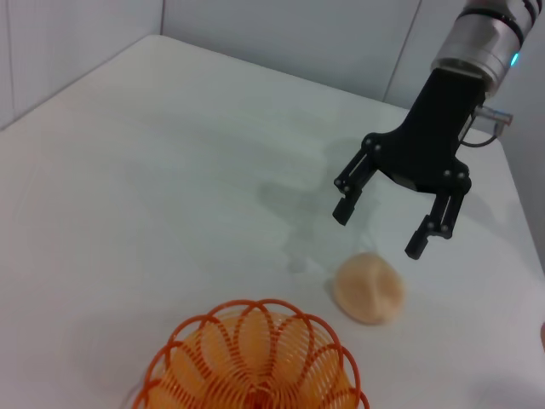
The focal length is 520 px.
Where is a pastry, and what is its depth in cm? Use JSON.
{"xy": [368, 289], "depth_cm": 44.3}
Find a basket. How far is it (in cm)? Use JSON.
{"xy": [256, 349], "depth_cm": 38.0}
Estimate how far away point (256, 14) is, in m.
0.834
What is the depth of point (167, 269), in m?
0.440
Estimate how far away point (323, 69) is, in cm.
85.8
